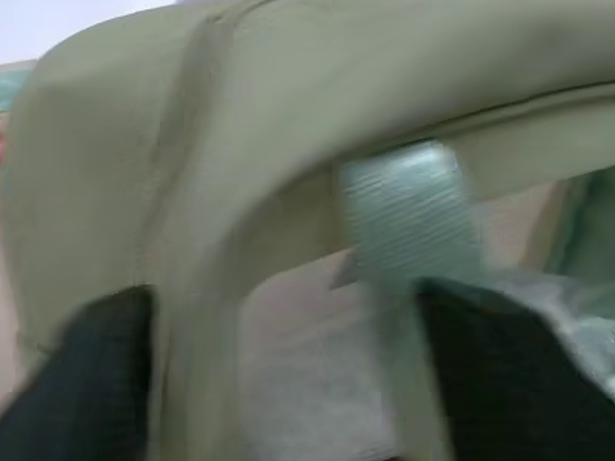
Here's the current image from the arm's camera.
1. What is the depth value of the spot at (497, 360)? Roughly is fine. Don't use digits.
Three inches.
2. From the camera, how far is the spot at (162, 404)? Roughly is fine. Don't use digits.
Four inches.
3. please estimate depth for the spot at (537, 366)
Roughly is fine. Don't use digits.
Three inches.
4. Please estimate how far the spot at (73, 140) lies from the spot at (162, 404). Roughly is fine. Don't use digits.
Two inches.
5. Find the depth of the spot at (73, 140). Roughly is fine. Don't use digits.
Five inches.
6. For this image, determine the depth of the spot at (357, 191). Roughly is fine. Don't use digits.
Four inches.
